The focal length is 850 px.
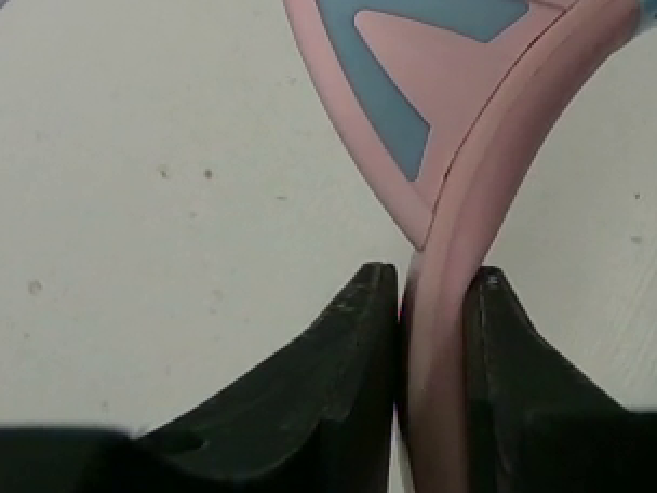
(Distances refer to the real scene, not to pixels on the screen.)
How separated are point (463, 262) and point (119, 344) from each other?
0.347m

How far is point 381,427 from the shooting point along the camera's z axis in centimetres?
11.8

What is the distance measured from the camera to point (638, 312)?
1.222 feet

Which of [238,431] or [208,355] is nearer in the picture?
[238,431]

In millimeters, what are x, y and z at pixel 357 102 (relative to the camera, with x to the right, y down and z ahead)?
(5, -23, 138)

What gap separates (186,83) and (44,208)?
0.105m

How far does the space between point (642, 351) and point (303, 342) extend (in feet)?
0.973

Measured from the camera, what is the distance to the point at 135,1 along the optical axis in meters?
0.540

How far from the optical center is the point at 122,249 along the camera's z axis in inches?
18.55

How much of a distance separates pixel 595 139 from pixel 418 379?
0.316 meters

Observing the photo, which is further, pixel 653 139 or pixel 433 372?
pixel 653 139

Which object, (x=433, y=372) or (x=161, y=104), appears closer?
(x=433, y=372)

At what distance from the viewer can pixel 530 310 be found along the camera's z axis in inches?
15.32

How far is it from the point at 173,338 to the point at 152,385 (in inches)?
0.98

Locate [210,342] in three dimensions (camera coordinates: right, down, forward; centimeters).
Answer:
(-5.6, 4.7, 43.4)

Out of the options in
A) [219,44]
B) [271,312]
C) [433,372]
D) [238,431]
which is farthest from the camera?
[219,44]

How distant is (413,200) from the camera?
0.436 feet

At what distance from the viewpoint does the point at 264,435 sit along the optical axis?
0.260ft

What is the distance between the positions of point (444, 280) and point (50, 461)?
0.313 feet

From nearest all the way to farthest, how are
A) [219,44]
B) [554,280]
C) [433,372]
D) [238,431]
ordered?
[238,431] → [433,372] → [554,280] → [219,44]

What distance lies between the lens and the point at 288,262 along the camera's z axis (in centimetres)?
43.8

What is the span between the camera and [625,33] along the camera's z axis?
140 mm

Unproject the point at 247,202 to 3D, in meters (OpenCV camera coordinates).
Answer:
(-0.042, -0.024, 0.459)
